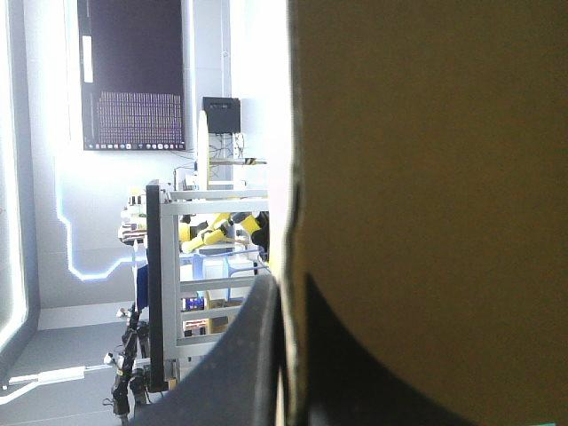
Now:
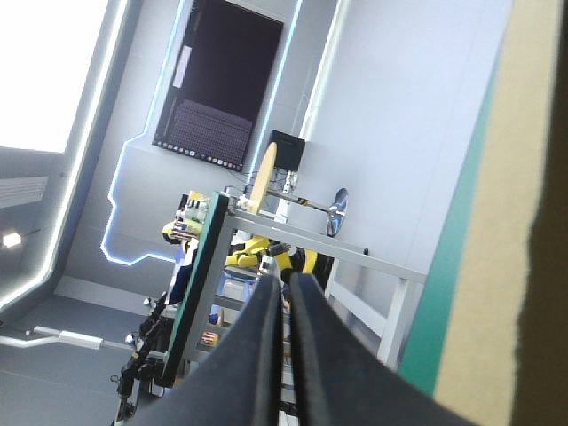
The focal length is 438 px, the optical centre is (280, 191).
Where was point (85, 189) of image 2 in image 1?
[31, 217]
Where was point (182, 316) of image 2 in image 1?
[151, 320]
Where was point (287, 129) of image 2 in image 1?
[218, 91]
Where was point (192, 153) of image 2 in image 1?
[128, 146]
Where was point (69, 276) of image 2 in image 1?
[48, 308]
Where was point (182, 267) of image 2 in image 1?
[139, 270]
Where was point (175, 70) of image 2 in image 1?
[81, 65]
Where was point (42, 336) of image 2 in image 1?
[21, 386]
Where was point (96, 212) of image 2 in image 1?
[51, 236]
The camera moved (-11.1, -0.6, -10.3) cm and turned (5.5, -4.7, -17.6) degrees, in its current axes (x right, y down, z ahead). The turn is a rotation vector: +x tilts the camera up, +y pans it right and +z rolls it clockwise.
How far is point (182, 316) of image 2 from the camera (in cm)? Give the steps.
Match in image 1: (151, 320)
Lens distortion: small
Without the rotation = (151, 320) rotated by (-5.5, 4.7, 17.6) degrees = (146, 322)
Parallax in x = 146 − 182 = -36 px
Pixels from centre = 146 − 280 = -134 px
Depth = (focal length × move right − pixels from centre × move ahead) / parallax = (438 × (-11.1) − (-134) × (-10.3)) / (-36) = (-4861.8 − 1380.2) / (-36) = -6242 / (-36) = 173.4 cm
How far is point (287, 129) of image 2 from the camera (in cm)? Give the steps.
Match in image 1: (218, 91)
Lens distortion: small
Without the rotation = (218, 91) rotated by (-5.5, 4.7, 17.6) degrees = (281, 126)
Parallax in x = 281 − 287 = -6 px, too small to triangulate
Estimated depth ≈ 658.9 cm
